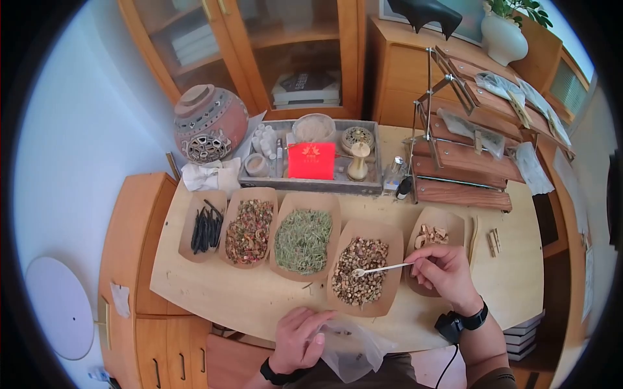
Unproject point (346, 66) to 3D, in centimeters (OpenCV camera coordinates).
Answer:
(8.6, -41.3, 51.0)

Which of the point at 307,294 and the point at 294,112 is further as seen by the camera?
the point at 294,112

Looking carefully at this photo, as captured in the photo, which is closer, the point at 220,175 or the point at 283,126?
the point at 220,175

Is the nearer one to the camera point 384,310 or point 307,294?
point 384,310

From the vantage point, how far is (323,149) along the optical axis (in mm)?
399

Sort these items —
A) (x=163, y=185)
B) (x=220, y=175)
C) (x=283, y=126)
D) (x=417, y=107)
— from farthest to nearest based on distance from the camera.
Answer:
(x=163, y=185) > (x=283, y=126) > (x=220, y=175) > (x=417, y=107)

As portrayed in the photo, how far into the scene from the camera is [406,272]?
0.309m

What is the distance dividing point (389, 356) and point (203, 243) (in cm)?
50.3

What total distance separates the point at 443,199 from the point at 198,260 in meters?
0.543

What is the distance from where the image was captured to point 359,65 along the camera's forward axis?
50.1cm

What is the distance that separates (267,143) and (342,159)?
177 mm

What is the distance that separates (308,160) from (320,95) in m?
0.410

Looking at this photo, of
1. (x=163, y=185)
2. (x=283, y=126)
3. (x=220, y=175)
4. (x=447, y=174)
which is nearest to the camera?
(x=447, y=174)

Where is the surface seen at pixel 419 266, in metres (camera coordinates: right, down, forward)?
(0.156, 0.102, 0.270)

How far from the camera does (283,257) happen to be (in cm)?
35.3

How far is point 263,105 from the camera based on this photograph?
67.3 cm

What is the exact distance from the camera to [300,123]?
0.452 metres

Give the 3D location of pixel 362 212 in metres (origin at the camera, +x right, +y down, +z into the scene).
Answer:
(0.089, 0.023, 0.395)

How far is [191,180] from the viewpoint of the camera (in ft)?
1.466

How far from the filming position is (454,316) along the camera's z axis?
0.235 metres

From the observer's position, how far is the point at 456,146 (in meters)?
0.262

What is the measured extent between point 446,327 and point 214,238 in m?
0.485

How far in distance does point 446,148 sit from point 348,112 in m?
0.493
